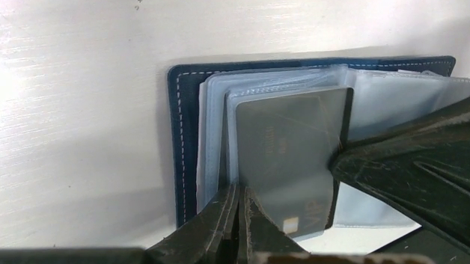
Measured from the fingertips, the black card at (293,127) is 0.038 metres away.
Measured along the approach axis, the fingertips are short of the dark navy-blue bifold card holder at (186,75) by 0.024 metres.
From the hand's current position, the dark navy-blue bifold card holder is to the left.
